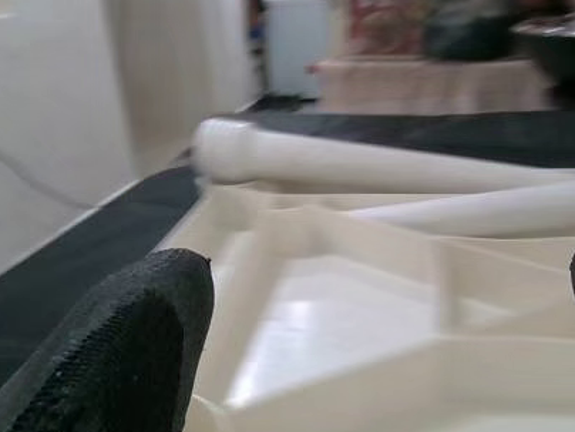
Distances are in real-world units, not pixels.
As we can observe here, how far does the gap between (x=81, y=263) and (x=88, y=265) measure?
0.01 m

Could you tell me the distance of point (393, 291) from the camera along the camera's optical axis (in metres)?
0.33

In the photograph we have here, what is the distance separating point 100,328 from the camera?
7.3 centimetres

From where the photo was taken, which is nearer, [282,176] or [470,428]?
[470,428]

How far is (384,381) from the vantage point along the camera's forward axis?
22.8 cm

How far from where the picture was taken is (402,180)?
1.364 ft

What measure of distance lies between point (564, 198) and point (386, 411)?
204 mm

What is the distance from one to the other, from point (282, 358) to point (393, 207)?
145 millimetres

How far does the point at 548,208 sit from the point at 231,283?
20.1 cm

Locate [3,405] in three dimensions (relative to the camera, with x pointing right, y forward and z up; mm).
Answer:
(-30, 65, -20)

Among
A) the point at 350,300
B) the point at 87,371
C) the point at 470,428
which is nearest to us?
the point at 87,371

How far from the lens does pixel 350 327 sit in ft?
0.99

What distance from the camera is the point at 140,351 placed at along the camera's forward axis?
0.08 m

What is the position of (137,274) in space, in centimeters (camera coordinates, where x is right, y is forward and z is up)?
(-2.1, 8.5, -0.8)

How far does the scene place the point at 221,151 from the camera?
45.5cm

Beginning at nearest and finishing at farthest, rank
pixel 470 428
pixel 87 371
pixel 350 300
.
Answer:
pixel 87 371 → pixel 470 428 → pixel 350 300

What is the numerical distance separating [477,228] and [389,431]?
0.17 meters

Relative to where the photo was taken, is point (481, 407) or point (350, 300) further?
point (350, 300)

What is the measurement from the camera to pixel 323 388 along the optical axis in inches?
8.77

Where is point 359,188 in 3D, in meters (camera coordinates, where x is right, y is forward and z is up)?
(0.054, 0.429, 0.020)

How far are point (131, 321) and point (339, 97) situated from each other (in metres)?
1.33

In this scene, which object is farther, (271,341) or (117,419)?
(271,341)

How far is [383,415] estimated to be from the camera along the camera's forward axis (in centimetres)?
22.4
